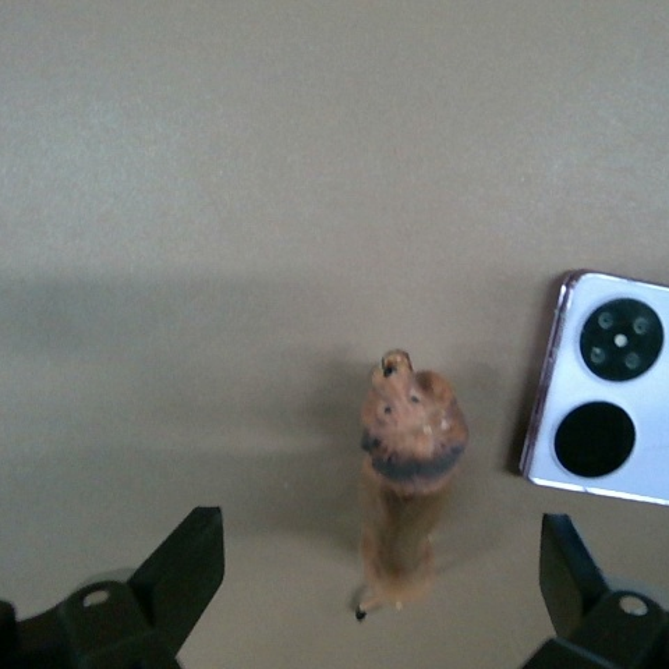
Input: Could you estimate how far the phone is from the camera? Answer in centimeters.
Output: 19.9 cm.
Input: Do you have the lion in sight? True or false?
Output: True.
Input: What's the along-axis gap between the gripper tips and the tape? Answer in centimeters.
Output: Not found.
